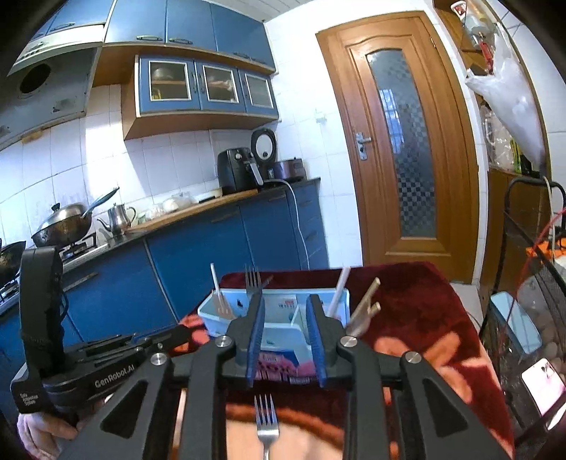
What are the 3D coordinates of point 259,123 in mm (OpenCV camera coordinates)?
(-188, -958, 1509)

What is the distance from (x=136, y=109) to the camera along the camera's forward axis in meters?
0.691

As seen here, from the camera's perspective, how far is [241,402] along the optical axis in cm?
22.7

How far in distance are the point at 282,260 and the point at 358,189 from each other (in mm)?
704

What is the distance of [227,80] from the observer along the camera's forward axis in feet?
3.529

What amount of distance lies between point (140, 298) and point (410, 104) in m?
1.684

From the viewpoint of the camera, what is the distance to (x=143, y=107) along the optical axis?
706 millimetres

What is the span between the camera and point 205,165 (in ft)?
4.455

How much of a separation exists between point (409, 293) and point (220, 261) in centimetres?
75.2

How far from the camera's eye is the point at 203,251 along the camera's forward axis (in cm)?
84.2

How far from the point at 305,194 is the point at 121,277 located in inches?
47.20

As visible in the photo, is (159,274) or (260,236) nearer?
(159,274)

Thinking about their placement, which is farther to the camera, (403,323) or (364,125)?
(364,125)

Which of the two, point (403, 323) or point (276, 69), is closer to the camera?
point (403, 323)

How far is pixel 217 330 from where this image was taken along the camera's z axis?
0.254 m

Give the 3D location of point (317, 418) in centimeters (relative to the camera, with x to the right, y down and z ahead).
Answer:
(3.9, 19.9, 18.9)

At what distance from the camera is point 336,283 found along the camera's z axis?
478 millimetres

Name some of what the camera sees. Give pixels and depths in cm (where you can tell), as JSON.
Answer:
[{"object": "loose fork", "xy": [266, 423], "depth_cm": 19.0}, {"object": "wire rack", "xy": [531, 311]}]
